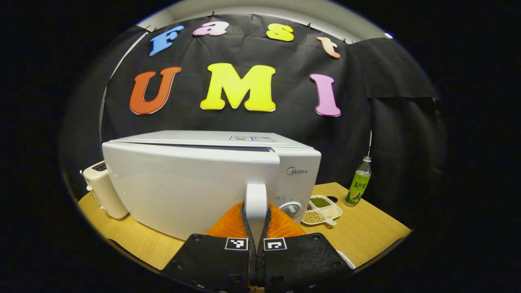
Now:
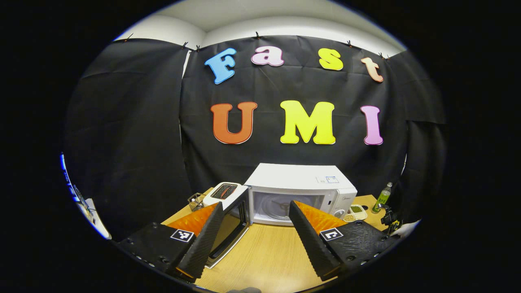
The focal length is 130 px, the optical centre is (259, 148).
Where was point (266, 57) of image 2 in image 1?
[209, 29]
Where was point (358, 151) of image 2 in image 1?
[309, 123]
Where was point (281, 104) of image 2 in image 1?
[209, 67]
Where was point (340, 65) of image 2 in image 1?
[290, 37]
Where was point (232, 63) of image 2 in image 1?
[173, 37]
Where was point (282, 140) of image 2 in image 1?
[203, 105]
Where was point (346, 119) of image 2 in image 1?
[291, 85]
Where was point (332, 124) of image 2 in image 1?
[271, 88]
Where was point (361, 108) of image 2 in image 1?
[311, 75]
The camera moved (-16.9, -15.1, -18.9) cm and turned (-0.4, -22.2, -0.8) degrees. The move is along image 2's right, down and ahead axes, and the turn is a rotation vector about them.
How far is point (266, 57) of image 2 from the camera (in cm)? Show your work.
In image 1: (209, 29)
Lens distortion: too large to triangulate
Depth ≈ 66.9 cm
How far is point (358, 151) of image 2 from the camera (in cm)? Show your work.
In image 1: (309, 123)
Lens distortion: too large to triangulate
Depth ≈ 63.4 cm
